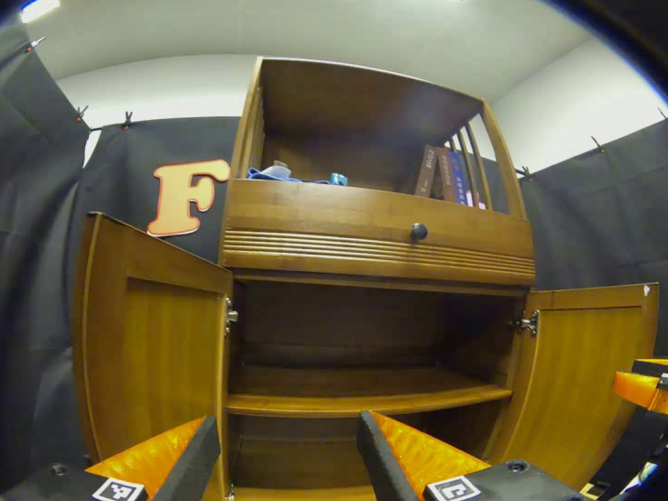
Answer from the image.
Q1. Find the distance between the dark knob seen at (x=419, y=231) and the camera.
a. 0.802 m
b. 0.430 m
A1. b

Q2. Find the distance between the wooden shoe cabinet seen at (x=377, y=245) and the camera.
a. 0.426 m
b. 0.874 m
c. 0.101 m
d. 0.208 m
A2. a

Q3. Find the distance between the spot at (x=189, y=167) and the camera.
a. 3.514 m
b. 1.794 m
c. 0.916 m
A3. c

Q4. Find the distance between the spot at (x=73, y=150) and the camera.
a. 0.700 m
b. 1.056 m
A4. a

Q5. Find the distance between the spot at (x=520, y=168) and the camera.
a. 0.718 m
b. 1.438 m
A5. b

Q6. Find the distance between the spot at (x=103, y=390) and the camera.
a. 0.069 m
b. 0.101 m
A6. b

